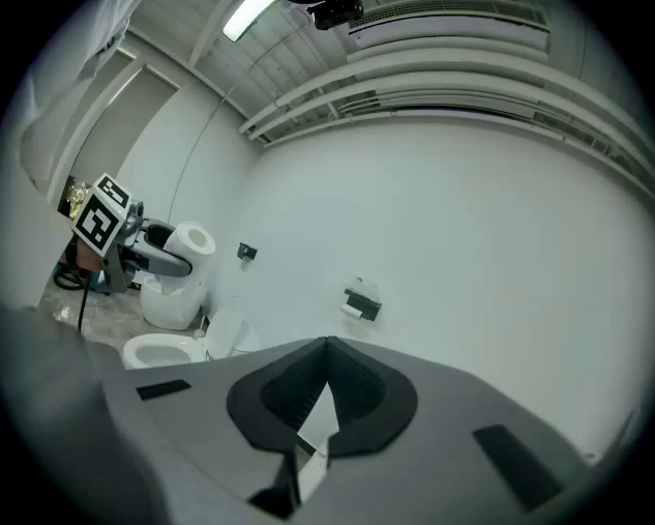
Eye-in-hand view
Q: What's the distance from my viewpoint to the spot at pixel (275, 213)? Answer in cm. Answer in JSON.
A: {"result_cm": 138.3}
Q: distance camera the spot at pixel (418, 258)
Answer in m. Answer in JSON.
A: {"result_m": 0.685}
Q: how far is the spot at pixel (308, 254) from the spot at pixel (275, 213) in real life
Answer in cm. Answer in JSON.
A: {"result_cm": 63.8}
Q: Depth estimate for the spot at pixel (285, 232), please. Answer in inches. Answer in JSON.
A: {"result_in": 48.5}
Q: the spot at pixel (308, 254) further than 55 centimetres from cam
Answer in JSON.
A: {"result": true}
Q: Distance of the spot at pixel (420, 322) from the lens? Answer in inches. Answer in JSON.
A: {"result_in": 24.0}
